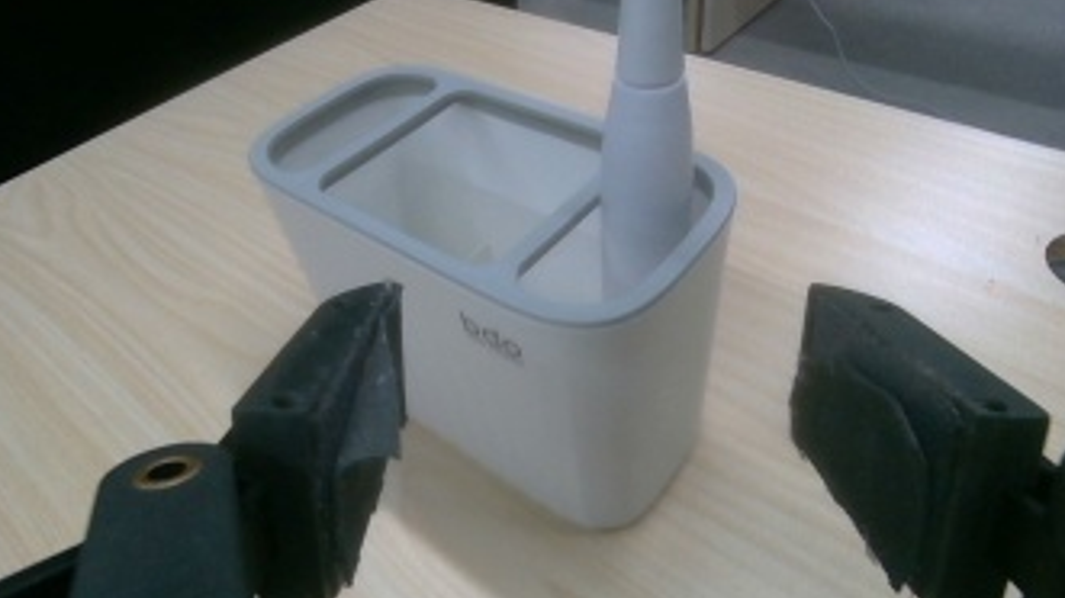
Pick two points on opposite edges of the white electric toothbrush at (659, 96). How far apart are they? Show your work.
Real size ≈ 1.7 cm
Edge pixels: (612, 96), (686, 96)
Size in pixels = 686 − 612 = 74 px
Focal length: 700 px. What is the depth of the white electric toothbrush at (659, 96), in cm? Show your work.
Depth = focal length × real size / size in pixels = 700 × 1.7 / 74 = 16.1 cm
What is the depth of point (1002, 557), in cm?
6.9
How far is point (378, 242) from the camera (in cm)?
18.8
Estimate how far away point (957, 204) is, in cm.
34.3
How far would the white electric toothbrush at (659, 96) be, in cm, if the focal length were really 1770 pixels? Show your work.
Depth = focal length × real size / size in pixels = 1770 × 1.7 / 74 = 40.7 cm
